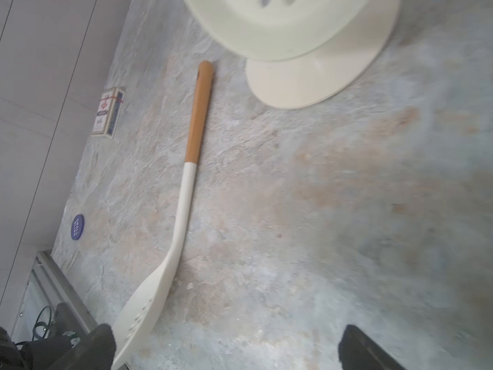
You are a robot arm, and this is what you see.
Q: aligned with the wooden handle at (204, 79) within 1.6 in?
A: no
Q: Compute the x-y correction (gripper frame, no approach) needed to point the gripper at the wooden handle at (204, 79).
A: 1.1 in left, 3.3 in up
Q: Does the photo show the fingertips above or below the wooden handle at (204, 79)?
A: below
